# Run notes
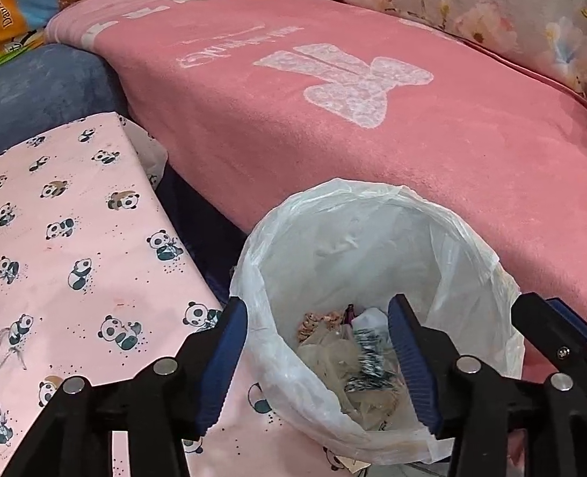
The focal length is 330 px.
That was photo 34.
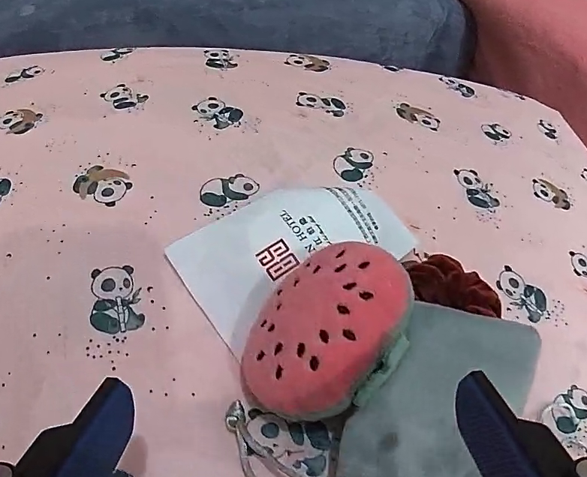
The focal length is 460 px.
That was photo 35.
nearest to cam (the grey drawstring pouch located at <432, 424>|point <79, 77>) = The grey drawstring pouch located at <432, 424>.
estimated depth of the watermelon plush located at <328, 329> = 156 mm.
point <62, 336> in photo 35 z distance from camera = 180 mm.
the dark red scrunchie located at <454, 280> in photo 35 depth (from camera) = 197 mm.
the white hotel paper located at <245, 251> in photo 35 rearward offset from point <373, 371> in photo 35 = 59 mm.
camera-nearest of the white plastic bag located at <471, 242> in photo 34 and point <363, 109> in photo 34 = The white plastic bag located at <471, 242> in photo 34.
